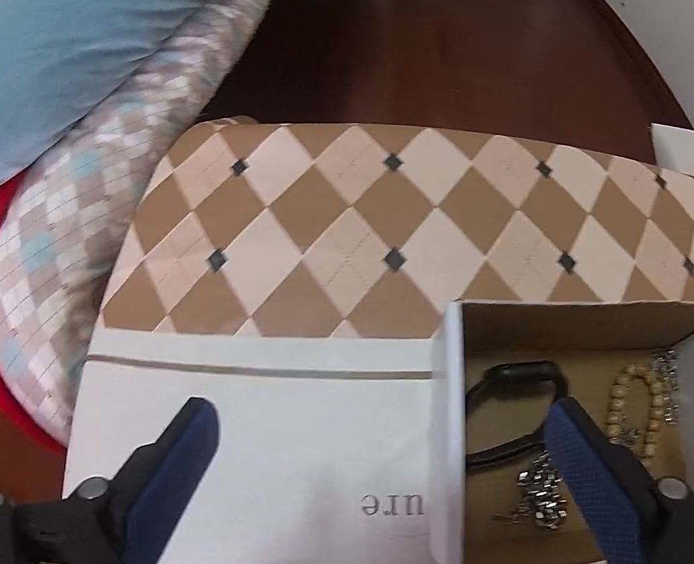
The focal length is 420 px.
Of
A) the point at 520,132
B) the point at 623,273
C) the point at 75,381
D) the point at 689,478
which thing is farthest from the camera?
the point at 520,132

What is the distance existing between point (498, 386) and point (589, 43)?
1496 mm

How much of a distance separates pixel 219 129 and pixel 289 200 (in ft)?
0.364

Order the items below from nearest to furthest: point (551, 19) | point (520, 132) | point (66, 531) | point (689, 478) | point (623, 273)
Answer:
point (66, 531)
point (689, 478)
point (623, 273)
point (520, 132)
point (551, 19)

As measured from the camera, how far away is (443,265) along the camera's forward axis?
0.263 m

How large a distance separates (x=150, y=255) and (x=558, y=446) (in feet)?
0.930

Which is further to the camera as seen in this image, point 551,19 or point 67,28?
point 551,19

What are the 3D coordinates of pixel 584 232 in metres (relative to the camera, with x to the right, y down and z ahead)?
(0.173, -0.037, 0.267)

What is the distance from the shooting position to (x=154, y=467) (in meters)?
0.078

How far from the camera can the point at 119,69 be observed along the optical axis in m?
0.328

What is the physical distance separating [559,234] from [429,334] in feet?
0.408

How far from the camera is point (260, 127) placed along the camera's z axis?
33.0 cm

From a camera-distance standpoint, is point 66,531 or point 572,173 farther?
point 572,173

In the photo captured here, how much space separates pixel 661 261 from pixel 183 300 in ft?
1.160

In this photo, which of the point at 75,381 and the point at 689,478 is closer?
the point at 689,478

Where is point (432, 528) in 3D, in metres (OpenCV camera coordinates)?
(0.043, 0.132, 0.190)

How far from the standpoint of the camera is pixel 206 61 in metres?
0.422

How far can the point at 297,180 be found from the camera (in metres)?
0.303

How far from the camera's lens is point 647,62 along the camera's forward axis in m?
0.966

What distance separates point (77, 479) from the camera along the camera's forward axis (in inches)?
8.36

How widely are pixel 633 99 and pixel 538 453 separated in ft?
4.244

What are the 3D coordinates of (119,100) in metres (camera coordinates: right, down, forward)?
(-0.235, -0.183, 0.347)

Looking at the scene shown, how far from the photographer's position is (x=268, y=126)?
331 mm
